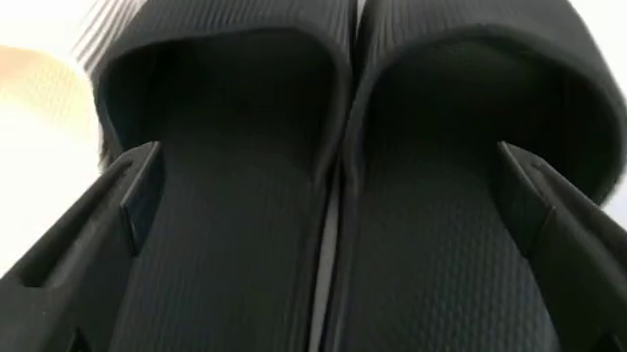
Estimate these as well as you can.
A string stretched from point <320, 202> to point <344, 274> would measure 1.5 inches.
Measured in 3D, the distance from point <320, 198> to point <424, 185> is 2.0 inches.
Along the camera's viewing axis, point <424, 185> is 8.3 inches out.
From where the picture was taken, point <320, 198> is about 8.5 inches away.
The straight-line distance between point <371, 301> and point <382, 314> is 0.3 inches.
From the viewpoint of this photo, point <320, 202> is 8.5 inches away.
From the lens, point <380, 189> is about 8.3 inches away.
